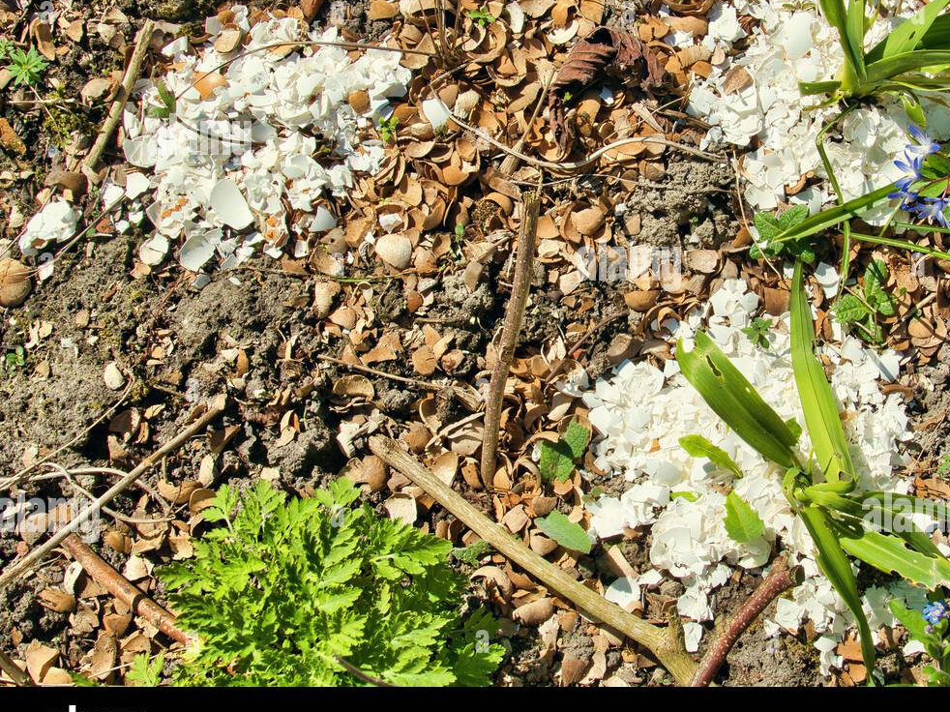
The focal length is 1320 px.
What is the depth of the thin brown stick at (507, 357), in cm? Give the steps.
Endpoints: (537, 191), (483, 483)
Actual span ≈ 14.5 cm
Apparent span = √((537 − 483)² + (483 − 191)²) = 297 px
Depth = focal length × actual span ÷ apparent span = 1320 × 14.5 ÷ 297 = 64.4 cm
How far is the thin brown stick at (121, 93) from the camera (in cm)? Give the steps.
Endpoints: (153, 22), (86, 176)
Actual span ≈ 8.9 cm
Apparent span = √((153 − 86)² + (176 − 22)²) = 168 px
Depth = focal length × actual span ÷ apparent span = 1320 × 8.9 ÷ 168 = 69.9 cm
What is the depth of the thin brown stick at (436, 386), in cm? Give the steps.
Endpoints: (319, 354), (481, 407)
Actual span ≈ 8.7 cm
Apparent span = √((481 − 319)² + (407 − 354)²) = 170 px
Depth = focal length × actual span ÷ apparent span = 1320 × 8.7 ÷ 170 = 67.6 cm
